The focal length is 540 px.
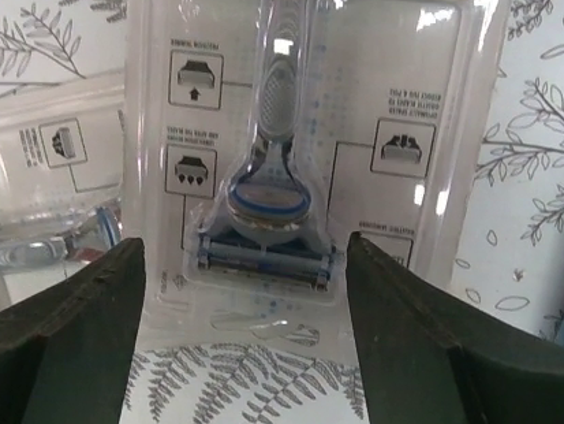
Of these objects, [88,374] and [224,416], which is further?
[224,416]

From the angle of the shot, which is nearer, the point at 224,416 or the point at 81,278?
the point at 81,278

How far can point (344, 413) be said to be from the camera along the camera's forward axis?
205 millimetres

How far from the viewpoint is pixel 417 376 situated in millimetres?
91

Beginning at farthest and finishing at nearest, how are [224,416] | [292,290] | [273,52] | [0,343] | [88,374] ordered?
[224,416], [292,290], [273,52], [88,374], [0,343]

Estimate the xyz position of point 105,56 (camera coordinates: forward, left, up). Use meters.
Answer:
(0.183, 0.062, 0.055)

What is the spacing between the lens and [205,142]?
16.1 cm

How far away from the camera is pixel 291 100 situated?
0.142 metres

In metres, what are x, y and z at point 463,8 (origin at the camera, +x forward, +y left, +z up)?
(0.140, -0.047, 0.053)

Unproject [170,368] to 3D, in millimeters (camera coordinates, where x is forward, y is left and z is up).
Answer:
(211, 44, -61)

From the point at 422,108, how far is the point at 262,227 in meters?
0.055

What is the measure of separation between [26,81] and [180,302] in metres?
0.099

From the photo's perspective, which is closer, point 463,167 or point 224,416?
point 463,167

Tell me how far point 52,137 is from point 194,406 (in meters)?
0.117

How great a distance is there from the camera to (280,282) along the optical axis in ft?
0.549

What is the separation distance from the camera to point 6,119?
19.3 centimetres

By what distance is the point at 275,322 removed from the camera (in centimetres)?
18.2

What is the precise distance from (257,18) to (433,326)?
97mm

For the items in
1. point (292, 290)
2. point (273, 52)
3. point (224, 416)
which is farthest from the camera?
point (224, 416)

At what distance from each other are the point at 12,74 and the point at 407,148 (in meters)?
0.143

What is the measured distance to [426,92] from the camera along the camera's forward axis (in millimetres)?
148

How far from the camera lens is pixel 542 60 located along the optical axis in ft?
0.548

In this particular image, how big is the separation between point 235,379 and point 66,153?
10.6cm
